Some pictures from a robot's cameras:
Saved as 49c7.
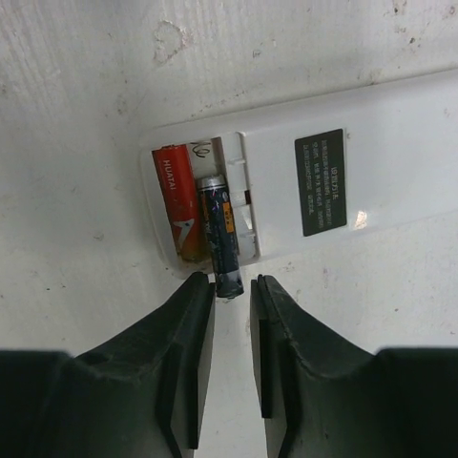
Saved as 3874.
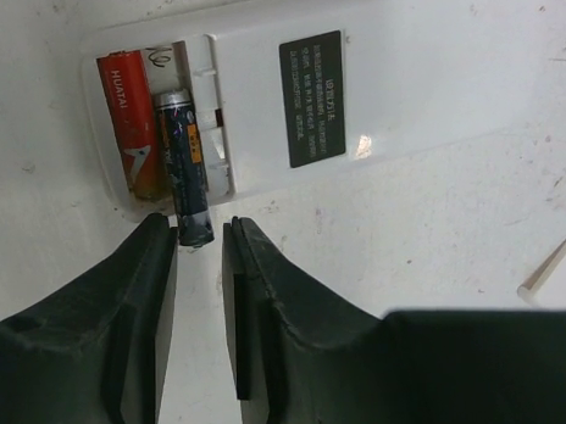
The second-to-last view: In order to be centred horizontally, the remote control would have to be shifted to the left.
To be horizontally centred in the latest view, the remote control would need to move left.
